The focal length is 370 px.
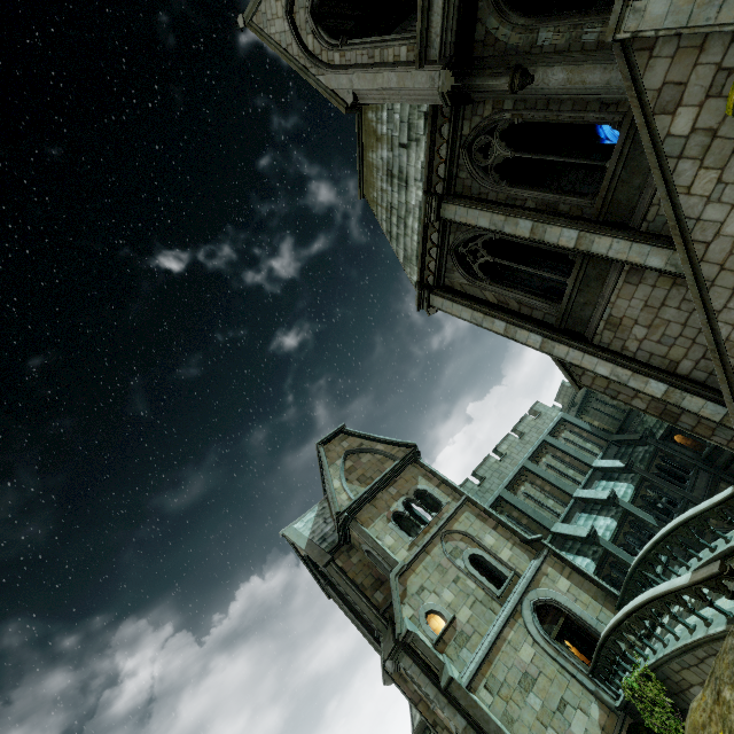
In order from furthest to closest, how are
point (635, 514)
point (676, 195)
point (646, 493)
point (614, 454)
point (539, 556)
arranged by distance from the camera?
point (614, 454) → point (646, 493) → point (635, 514) → point (539, 556) → point (676, 195)

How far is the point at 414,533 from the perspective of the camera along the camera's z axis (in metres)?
27.1

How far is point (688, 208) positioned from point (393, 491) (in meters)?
18.2

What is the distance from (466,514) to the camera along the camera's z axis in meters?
20.0

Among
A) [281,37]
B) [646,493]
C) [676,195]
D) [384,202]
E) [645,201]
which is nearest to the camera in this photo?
[676,195]

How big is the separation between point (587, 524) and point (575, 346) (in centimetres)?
1544

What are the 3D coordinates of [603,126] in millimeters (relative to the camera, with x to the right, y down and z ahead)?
(11706, -11876, 18141)

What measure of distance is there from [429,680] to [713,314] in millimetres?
17581

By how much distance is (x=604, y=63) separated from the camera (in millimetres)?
8211

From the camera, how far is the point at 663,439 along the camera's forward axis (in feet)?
81.2

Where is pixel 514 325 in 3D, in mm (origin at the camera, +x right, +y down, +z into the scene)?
(4954, -1407, 12336)

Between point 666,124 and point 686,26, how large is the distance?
1.33m

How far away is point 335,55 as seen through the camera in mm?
12125

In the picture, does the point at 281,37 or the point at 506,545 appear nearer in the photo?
the point at 281,37

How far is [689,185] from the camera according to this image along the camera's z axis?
646cm

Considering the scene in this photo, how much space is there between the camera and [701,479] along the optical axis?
74.6ft

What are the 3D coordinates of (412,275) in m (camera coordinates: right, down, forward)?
(1.91, -3.84, 15.44)

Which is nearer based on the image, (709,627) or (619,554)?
(709,627)

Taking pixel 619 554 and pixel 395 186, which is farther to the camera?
pixel 619 554

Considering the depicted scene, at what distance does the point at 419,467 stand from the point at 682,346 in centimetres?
1533

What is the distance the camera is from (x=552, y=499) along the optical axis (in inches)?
919

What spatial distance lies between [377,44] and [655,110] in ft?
27.4

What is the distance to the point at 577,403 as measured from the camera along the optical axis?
107ft
